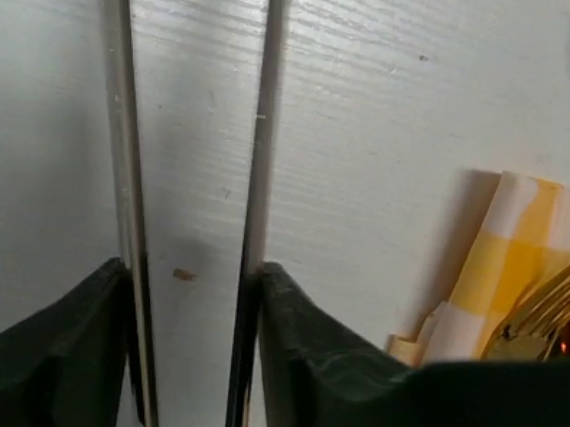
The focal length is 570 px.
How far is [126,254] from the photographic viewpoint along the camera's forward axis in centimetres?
16.8

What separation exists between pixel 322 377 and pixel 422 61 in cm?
12.9

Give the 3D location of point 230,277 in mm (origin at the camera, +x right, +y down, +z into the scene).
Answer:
(-18, 20, 180)

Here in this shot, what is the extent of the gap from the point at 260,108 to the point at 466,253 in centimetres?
8.7

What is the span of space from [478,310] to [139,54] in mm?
131

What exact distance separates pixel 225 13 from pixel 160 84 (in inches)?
1.06

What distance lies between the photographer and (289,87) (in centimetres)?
16.9

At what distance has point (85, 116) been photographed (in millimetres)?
155

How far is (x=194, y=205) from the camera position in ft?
0.559

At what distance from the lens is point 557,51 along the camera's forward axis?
189 mm

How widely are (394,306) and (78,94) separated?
0.123 meters

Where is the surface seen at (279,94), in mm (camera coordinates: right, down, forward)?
(-2, -35, 169)

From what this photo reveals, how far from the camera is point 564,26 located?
7.39 inches

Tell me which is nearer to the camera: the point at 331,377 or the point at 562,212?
the point at 331,377

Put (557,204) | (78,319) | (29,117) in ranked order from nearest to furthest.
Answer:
(78,319)
(29,117)
(557,204)

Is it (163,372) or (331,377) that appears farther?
(163,372)

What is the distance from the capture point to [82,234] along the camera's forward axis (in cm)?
16.3

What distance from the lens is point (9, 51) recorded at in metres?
0.145

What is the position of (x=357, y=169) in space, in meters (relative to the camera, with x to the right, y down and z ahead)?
(0.022, -0.014, 0.182)

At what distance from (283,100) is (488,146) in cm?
7.0

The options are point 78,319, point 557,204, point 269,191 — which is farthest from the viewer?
point 557,204

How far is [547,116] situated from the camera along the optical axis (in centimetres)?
19.5

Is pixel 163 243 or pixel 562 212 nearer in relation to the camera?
pixel 163 243
